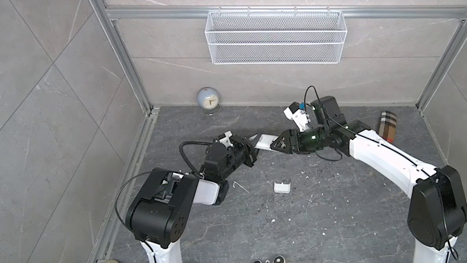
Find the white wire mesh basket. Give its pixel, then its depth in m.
(233, 40), 0.900 m
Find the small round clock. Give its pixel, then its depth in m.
(208, 98), 1.161 m
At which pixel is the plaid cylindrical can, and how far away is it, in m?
(388, 119), 1.142 m
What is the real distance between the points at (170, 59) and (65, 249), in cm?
69.2
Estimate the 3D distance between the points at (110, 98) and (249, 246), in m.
0.696
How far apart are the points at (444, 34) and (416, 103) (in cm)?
33.5
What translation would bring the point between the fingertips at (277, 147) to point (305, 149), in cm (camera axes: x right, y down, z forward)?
7.6, 0.3, -6.9
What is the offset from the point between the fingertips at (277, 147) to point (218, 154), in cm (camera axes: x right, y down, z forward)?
-15.5, 1.1, -10.5
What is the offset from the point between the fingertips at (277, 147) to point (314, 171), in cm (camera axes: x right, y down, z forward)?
13.9, 9.6, 17.0
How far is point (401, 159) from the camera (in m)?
0.564
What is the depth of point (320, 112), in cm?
72.9
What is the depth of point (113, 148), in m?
1.019
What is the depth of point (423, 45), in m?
1.052
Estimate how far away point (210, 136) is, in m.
1.123
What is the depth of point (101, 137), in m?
0.954
